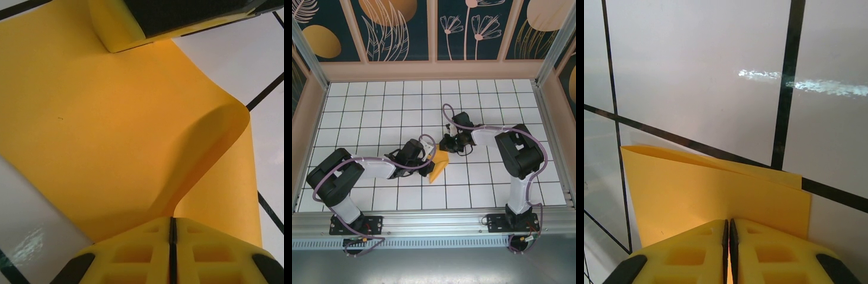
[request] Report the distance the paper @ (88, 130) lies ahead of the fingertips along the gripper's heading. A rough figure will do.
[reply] approx. 2 centimetres
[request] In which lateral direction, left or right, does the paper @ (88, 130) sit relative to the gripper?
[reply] left
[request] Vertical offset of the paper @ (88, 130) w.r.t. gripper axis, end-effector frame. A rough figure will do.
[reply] up by 3 centimetres
